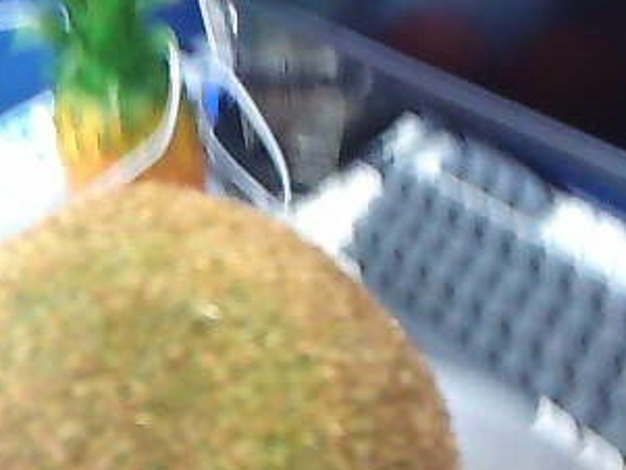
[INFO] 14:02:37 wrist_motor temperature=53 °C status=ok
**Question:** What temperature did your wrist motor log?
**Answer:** 53 °C

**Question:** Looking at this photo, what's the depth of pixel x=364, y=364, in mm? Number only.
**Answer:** 91

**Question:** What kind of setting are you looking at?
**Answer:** It looks like a desk or tabletop with a keyboard on it.

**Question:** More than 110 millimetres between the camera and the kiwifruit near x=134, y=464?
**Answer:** no

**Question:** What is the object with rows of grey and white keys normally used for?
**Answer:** Typing on a computer

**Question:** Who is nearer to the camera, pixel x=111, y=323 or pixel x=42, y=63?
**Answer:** pixel x=111, y=323

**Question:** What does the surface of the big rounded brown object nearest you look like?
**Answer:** Fuzzy and speckled brown-green

